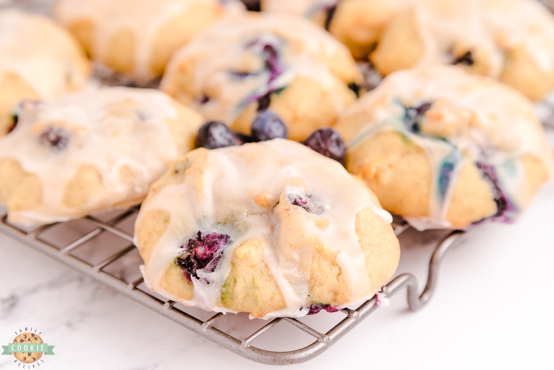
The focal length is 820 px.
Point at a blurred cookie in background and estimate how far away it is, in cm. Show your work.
Pixel: (265, 74)
Edges: (167, 69), (363, 79)
Size in the image = sqrt((363 - 167)^2 + (79 - 69)^2) = 196 px
True size: about 6.2 cm
Distance from the camera = focal length * true size / size in the image = 820 * 6.2 / 196 = 25.9 cm
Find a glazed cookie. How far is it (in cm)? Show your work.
Pixel: (263, 232)
Edges: (137, 223), (396, 241)
Size in the image = sqrt((396 - 137)^2 + (241 - 223)^2) = 260 px
True size: about 6.2 cm
Distance from the camera = focal length * true size / size in the image = 820 * 6.2 / 260 = 19.6 cm
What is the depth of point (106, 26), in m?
0.296
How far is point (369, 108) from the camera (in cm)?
23.8
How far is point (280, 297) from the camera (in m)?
0.189
